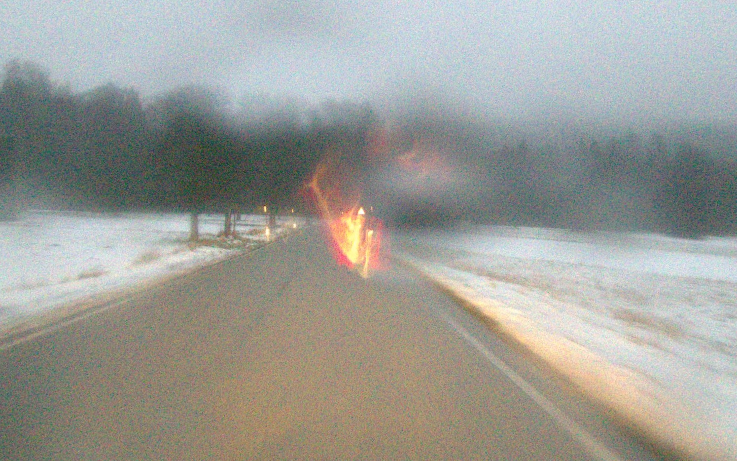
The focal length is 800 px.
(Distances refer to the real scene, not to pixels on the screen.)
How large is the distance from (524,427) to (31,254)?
2682 cm

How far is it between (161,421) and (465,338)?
5.12 m

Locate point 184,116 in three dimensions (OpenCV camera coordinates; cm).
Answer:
(-934, -551, 4006)

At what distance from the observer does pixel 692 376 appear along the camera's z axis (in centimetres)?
958

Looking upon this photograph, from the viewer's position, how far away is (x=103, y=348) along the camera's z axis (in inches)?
376

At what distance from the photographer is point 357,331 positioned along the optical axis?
11000mm

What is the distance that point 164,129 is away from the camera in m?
40.5

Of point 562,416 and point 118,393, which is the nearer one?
point 562,416

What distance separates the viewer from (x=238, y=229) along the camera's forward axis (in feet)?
173

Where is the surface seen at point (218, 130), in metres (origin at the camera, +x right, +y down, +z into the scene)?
(-7.87, -5.01, 41.65)

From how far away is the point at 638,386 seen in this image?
7.37 m

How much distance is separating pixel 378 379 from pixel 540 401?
5.37 ft

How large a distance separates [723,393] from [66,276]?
18622 mm

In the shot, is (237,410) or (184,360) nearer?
(237,410)

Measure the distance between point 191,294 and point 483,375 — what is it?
953cm

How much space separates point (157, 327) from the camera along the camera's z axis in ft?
37.6

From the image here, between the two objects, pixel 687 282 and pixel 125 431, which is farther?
pixel 687 282

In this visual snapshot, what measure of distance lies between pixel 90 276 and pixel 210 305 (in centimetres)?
1044

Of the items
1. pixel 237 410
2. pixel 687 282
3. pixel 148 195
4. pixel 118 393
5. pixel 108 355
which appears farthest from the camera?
pixel 148 195

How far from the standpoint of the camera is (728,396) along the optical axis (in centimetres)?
793

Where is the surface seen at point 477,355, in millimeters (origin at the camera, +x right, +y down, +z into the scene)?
(1256, 1364, 9180)

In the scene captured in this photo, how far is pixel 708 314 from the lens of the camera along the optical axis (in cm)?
2056

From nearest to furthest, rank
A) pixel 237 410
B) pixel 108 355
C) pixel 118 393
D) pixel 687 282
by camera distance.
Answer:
pixel 237 410
pixel 118 393
pixel 108 355
pixel 687 282
